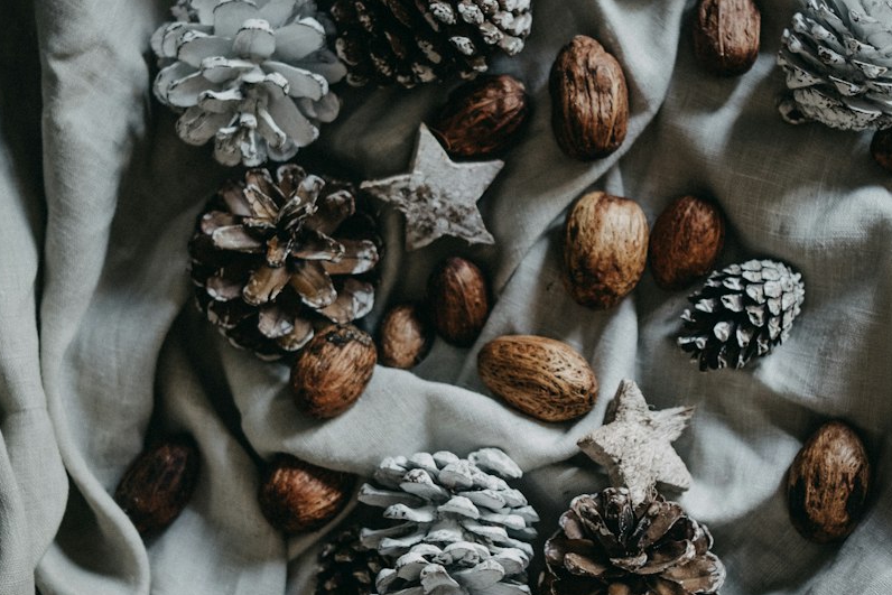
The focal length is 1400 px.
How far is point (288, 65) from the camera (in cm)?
42.2
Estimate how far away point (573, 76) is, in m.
0.425
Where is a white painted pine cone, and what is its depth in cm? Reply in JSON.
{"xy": [247, 68], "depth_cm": 41.4}
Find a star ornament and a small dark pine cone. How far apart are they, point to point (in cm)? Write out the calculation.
Star ornament: at (438, 195), depth ≈ 42.7 cm
Small dark pine cone: at (629, 583), depth ≈ 41.1 cm
Offset across the image ≈ 12.8 cm
Depth offset = 42.7 - 41.1 = 1.6 cm
Total distance = √(offset across the image² + depth offset²) = √(12.8² + 1.6²) = 12.9 cm
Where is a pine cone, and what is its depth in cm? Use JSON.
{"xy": [448, 551], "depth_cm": 41.2}
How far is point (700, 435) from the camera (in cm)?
44.4
